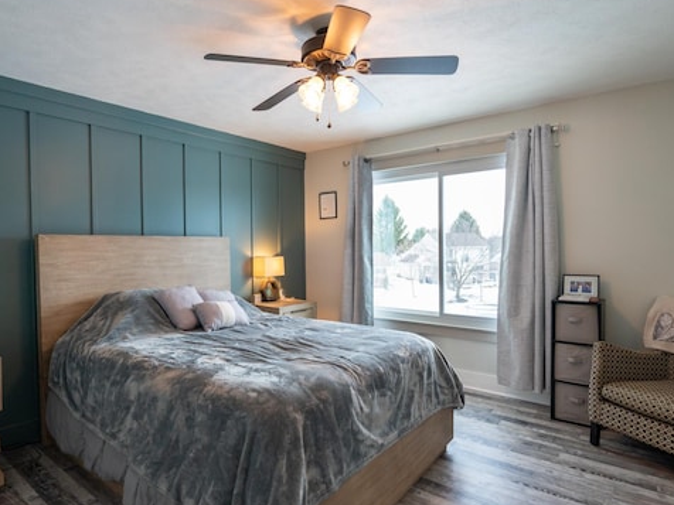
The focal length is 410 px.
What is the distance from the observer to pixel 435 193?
4400 mm

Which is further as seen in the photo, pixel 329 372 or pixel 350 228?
pixel 350 228

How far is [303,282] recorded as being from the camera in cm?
525

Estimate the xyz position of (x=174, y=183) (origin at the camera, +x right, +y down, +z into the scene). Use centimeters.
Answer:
(-154, -66, 379)

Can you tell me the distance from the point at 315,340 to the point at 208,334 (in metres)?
0.79

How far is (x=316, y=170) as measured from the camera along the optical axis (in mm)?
5138

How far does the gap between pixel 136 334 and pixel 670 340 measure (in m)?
3.67

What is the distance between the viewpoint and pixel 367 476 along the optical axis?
196 cm

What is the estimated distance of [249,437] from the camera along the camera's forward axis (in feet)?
4.86

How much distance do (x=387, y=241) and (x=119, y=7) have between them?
3.45 m

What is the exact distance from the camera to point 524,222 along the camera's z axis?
3.72m

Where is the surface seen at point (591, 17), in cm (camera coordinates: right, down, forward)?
(133, -124, 230)

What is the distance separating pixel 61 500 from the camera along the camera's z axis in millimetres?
2131

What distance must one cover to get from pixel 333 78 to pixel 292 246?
3080 mm

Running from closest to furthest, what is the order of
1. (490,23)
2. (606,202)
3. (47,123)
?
1. (490,23)
2. (47,123)
3. (606,202)

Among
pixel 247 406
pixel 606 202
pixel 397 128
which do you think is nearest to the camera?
pixel 247 406

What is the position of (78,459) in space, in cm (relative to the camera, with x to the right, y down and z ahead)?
(-159, 127, 239)

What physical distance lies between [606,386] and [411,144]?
274 centimetres

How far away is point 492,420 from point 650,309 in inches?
56.8

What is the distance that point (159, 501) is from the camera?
172 centimetres

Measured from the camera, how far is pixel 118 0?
1.91 m

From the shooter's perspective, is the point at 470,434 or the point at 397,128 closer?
the point at 470,434

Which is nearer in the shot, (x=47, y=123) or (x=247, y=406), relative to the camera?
(x=247, y=406)
